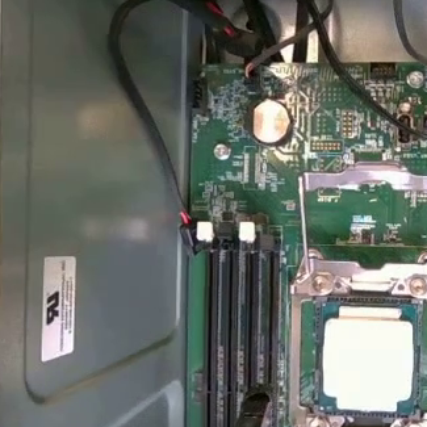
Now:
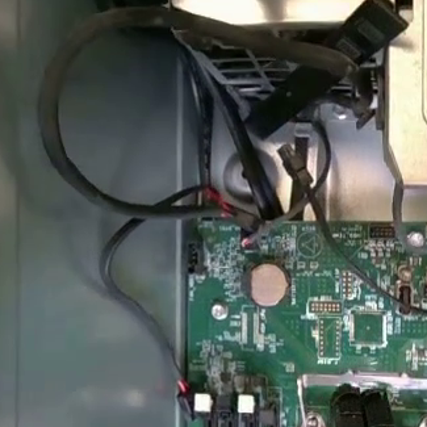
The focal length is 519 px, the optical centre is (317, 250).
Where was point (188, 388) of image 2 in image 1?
[191, 220]
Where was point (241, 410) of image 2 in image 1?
[242, 237]
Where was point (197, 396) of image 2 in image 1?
[200, 224]
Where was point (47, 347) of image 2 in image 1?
[60, 73]
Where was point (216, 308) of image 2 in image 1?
[218, 148]
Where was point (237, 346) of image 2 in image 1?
[238, 185]
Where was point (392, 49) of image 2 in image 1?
out of view
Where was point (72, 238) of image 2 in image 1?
out of view
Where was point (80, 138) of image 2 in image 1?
out of view
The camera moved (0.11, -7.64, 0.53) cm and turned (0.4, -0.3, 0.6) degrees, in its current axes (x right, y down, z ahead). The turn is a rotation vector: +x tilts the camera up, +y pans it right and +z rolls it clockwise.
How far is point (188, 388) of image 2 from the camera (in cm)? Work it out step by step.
Match in image 1: (191, 220)
Lens distortion: small
Without the rotation = (191, 220) rotated by (-0.4, 0.3, -0.6) degrees = (194, 225)
Shift in y = 225 − 388 = -163 px
Pixels from centre = 225 − 250 = -25 px
Depth = (focal length × move down − pixels from centre × move ahead) / shift = (519 × (-7.64) − (-25) × 0.53) / (-163) = (-3965.16 − (-13.25)) / (-163) = -3951.91 / (-163) = 24.2 cm
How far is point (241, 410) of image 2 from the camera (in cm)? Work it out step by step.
Match in image 1: (242, 237)
Lens distortion: small
Without the rotation = (242, 237) rotated by (-0.4, 0.3, -0.6) degrees = (245, 241)
Shift in y = 241 − 410 = -169 px
Pixels from centre = 241 − 250 = -9 px
Depth = (focal length × move down − pixels from centre × move ahead) / shift = (519 × (-7.64) − (-9) × 0.53) / (-169) = (-3965.16 − (-4.77)) / (-169) = -3960.39 / (-169) = 23.4 cm
